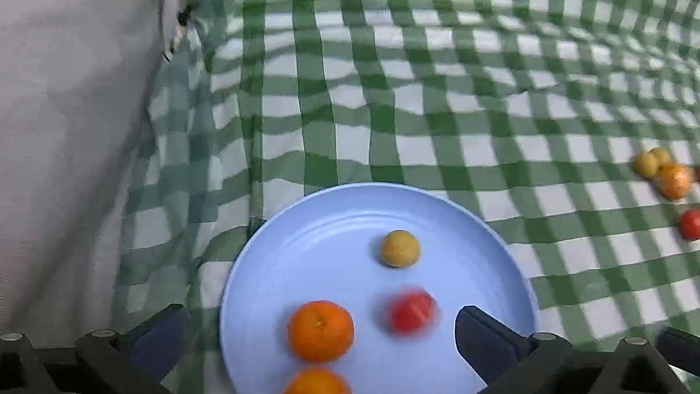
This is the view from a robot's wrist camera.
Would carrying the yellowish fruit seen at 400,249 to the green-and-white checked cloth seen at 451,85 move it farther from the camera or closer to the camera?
farther

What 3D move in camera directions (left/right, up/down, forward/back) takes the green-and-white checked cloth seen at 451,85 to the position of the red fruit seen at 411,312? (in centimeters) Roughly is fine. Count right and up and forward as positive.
(-7, -19, -15)

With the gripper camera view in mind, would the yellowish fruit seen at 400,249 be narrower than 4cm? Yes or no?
yes

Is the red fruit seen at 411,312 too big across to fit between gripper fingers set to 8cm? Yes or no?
no

